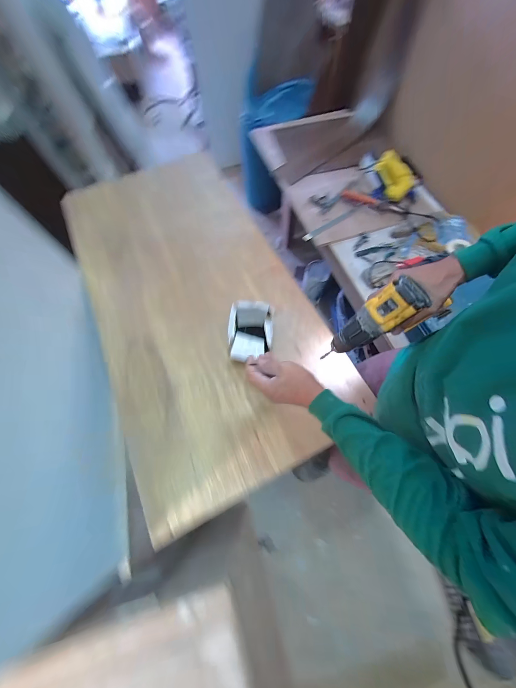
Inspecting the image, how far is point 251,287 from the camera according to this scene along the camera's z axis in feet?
2.491

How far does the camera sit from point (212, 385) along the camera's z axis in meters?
0.637

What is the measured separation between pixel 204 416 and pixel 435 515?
18.97 inches

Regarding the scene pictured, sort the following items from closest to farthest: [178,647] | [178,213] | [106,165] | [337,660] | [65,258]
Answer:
[178,647], [65,258], [178,213], [337,660], [106,165]

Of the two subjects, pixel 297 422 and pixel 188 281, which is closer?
pixel 297 422

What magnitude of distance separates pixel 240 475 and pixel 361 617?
1.125 metres

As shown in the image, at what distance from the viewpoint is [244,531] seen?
3.600 feet

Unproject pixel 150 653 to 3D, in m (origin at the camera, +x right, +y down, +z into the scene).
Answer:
(-0.193, 0.557, 0.421)

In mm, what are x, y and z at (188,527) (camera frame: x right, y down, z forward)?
(-149, 391, 500)

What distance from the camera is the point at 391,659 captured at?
0.958 m

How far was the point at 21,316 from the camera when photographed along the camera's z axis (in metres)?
0.750

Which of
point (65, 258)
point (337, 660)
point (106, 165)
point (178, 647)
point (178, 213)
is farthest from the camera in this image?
point (106, 165)

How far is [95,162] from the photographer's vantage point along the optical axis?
1257 mm

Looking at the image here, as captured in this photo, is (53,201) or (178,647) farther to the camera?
(53,201)

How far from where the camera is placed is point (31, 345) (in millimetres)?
788

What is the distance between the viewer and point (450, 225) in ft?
3.383

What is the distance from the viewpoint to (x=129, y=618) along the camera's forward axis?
47.0 cm

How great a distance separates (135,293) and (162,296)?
0.086 metres

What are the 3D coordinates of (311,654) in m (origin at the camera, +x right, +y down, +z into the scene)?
(0.220, 1.272, 0.960)

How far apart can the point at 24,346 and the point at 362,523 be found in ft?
5.130

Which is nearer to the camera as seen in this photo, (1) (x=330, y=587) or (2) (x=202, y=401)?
(2) (x=202, y=401)

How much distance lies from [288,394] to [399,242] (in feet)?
3.384

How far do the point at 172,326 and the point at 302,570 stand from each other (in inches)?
49.24
